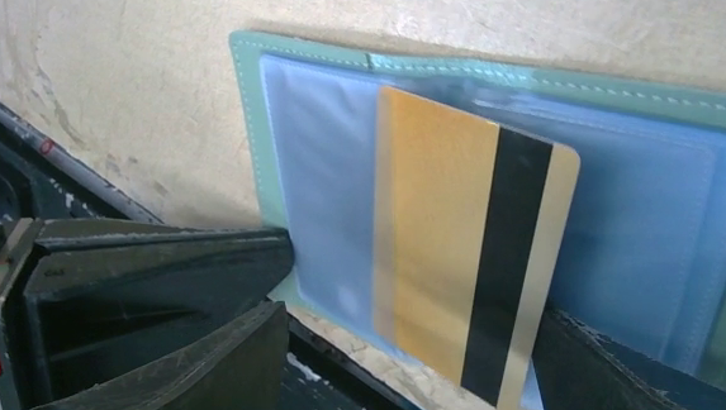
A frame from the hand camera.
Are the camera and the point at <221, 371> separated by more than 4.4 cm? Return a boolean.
true
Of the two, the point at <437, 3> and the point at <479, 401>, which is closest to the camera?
the point at <437, 3>
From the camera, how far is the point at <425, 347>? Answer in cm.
16.9 cm
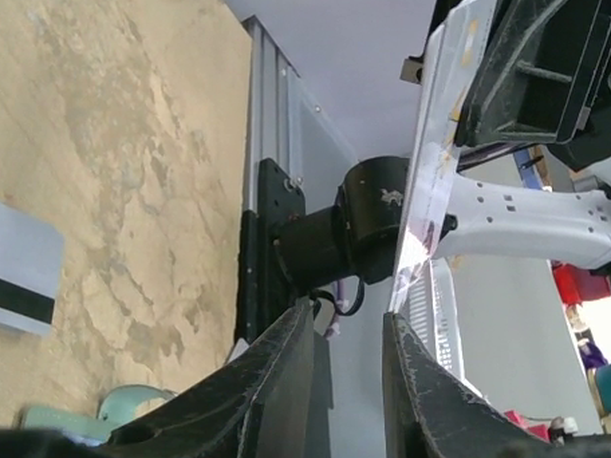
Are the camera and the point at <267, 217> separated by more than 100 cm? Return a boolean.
false
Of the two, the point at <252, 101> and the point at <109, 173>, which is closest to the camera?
the point at <109, 173>
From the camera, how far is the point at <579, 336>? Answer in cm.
263.9 cm
